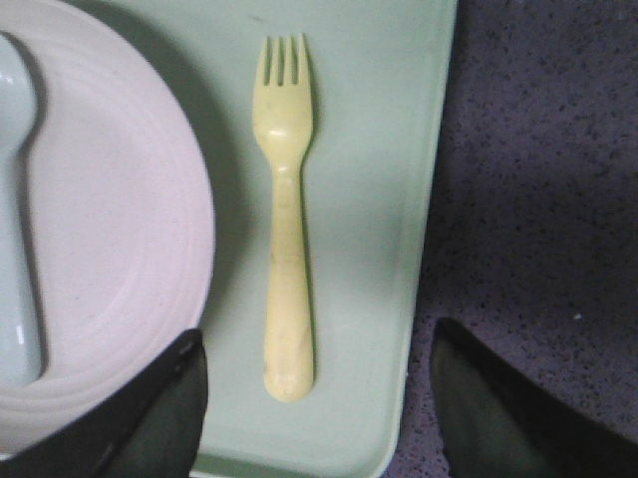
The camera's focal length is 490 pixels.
gripper lateral delta to the pale blue spoon near (21, 348) ... 135 millimeters left
forward end effector travel left to the tray near (380, 54) ... 122 millimeters
side shift to align with the fork near (282, 105) ... 18 millimeters left
